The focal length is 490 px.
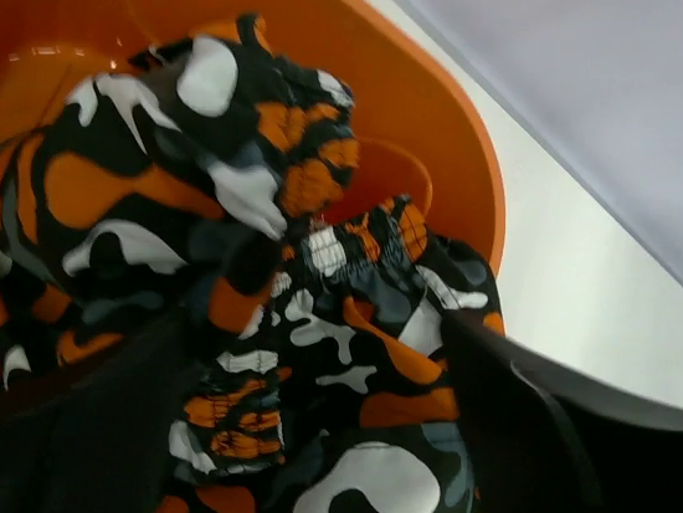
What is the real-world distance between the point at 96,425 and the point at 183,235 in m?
0.058

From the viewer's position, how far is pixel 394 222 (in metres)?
0.243

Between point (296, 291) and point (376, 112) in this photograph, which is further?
point (376, 112)

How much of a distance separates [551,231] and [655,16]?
0.716 feet

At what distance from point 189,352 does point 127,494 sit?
4.7cm

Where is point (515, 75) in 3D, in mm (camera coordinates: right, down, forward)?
(177, -185, 499)

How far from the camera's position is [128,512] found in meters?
0.102

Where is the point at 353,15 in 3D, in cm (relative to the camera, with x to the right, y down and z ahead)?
(0.5, -10.7, 21.5)

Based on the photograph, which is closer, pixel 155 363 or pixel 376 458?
pixel 155 363

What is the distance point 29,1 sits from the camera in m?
0.230

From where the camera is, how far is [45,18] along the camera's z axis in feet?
0.806

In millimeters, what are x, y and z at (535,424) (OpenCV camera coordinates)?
(36, 31, 90)

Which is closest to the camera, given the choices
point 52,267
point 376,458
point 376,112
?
point 52,267

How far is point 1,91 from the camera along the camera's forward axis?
0.259m

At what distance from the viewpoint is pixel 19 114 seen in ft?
0.864

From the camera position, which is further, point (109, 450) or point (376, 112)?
point (376, 112)

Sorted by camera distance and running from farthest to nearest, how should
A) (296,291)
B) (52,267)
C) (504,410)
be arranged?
1. (296,291)
2. (52,267)
3. (504,410)

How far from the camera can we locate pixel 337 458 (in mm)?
187

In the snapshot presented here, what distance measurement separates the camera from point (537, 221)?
1.720 ft

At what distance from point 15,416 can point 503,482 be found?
0.095 metres

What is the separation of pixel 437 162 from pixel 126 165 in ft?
0.585

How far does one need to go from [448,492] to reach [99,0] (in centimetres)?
28.1

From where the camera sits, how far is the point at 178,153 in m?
0.120
